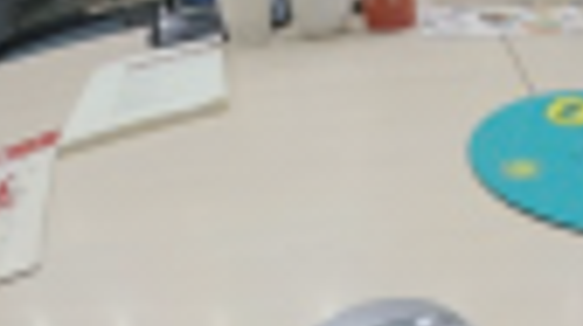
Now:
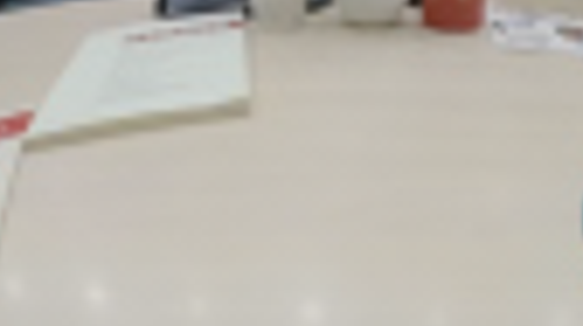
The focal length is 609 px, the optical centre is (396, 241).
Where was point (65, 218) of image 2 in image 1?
[97, 192]
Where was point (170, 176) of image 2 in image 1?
[171, 157]
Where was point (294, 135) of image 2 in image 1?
[261, 119]
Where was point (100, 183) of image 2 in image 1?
[120, 168]
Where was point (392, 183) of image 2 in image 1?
[329, 142]
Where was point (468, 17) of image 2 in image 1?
[402, 17]
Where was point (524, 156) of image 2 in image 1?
[430, 112]
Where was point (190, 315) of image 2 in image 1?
[187, 234]
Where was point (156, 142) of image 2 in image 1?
[159, 137]
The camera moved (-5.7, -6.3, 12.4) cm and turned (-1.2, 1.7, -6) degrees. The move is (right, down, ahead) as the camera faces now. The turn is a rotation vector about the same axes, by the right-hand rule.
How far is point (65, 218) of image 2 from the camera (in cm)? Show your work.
In image 1: (97, 192)
Lens distortion: too large to triangulate
Estimated depth: about 32.8 cm
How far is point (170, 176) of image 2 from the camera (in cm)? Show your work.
In image 1: (171, 157)
Lens distortion: too large to triangulate
Estimated depth: about 36.5 cm
